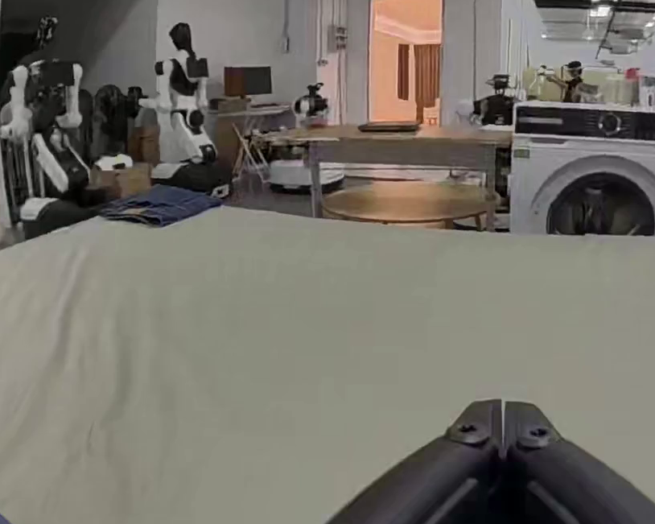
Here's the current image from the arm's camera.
(1) Distance of the surface at (120, 296) from the lens?
A) 47.5 cm B) 73.9 cm
Solution: B
(2) Tell me which of the surface at (151, 365) and the surface at (277, 96) sits nearer to the lens.
A) the surface at (277, 96) B) the surface at (151, 365)
Solution: B
(3) which one is more distant the surface at (283, 96) or the surface at (613, 422)
A) the surface at (283, 96) B) the surface at (613, 422)
Solution: A
(4) What is the direct line distance between the surface at (277, 96) and the surface at (283, 96)?
A) 9.9 cm B) 6.0 cm
Solution: A
(5) the surface at (426, 45) further than 990 cm from cam
A) No B) Yes
Solution: A
(6) the depth at the surface at (641, 294)?
A) 99.2 cm B) 32.6 cm C) 56.9 cm D) 173.0 cm
Solution: C
